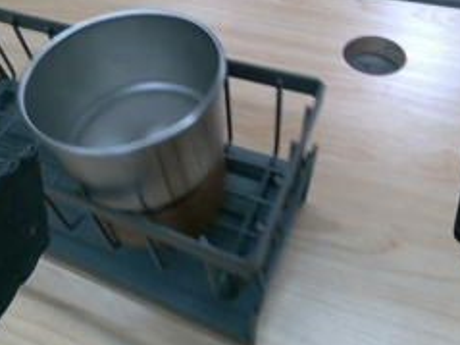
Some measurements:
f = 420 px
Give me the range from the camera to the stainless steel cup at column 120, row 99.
205mm
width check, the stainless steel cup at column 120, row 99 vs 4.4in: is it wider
nope
